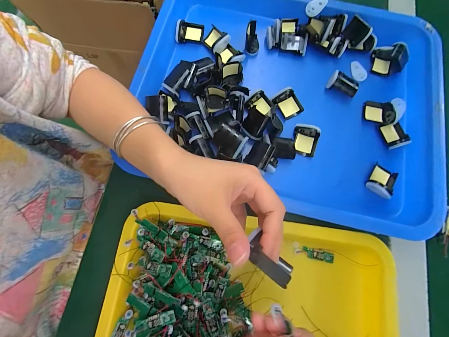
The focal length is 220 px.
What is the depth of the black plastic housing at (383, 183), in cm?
30.6
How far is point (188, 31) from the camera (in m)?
0.359
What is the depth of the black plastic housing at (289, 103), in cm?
33.5
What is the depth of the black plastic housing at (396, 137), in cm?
32.1
